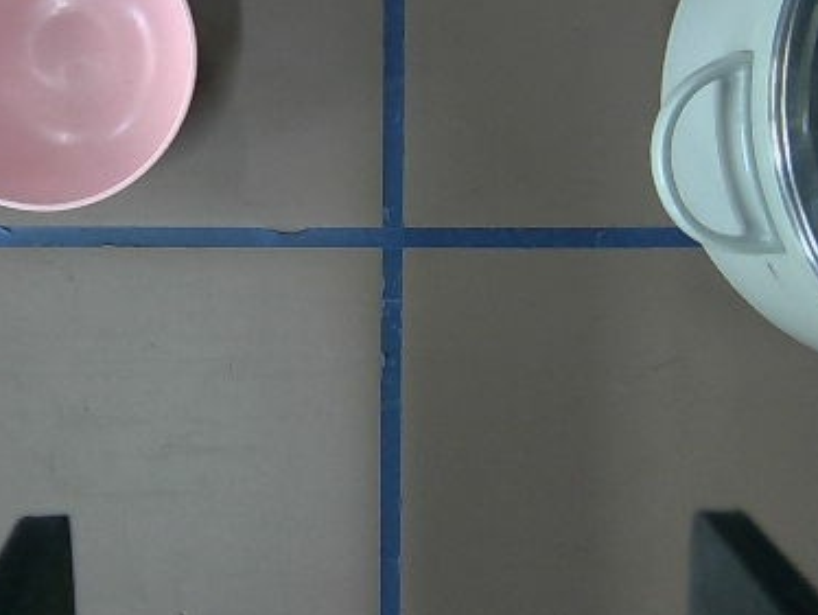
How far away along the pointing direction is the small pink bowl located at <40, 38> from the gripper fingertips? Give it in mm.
Approximately 333 millimetres.
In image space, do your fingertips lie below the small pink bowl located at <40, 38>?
Yes.
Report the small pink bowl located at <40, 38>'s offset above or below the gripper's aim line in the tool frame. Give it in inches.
Go 3.4 inches up.
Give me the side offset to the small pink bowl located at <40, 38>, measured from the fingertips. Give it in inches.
About 5.3 inches to the left.
